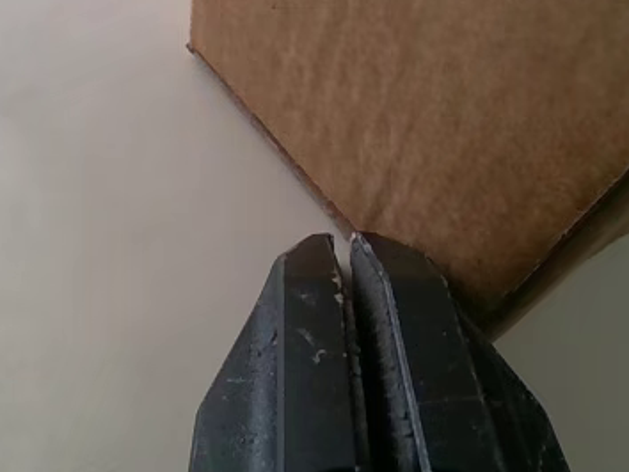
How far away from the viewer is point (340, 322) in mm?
72

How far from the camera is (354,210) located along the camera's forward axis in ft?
0.340

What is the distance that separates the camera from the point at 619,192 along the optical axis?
69 mm

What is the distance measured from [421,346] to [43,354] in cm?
5.5

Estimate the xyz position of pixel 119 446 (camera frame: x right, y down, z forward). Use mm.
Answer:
(-25, 27, 91)

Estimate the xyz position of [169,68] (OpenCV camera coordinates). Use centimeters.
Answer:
(-2.6, -3.0, 12.1)

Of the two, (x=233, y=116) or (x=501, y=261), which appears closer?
(x=501, y=261)

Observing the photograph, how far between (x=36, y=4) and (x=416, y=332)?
0.320ft

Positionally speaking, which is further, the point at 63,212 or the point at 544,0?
the point at 63,212

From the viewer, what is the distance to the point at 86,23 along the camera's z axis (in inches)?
4.85

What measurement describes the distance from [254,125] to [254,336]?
5.3 cm

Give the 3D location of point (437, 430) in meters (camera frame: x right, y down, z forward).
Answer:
(0.011, 0.017, 0.062)

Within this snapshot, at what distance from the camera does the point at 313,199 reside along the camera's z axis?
114 millimetres

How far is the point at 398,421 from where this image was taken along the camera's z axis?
65 millimetres

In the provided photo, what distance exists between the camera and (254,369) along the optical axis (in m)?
0.069

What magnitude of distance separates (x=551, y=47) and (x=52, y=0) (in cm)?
9.6

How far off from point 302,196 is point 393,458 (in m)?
0.057

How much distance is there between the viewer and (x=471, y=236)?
3.28 inches

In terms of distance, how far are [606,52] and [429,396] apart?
34 millimetres

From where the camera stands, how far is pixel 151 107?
11.7 centimetres
